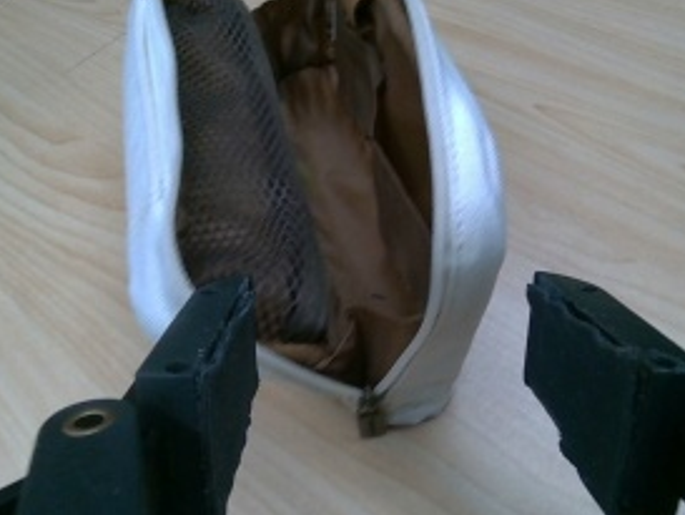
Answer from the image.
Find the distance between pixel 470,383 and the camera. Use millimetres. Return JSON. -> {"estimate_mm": 201}
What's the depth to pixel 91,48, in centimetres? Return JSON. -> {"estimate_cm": 38.2}
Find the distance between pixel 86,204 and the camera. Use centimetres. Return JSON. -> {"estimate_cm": 28.9}
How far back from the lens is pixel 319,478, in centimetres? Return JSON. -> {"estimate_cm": 18.8}
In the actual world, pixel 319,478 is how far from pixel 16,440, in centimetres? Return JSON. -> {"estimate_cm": 12.4}
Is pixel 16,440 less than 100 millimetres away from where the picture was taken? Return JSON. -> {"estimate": false}
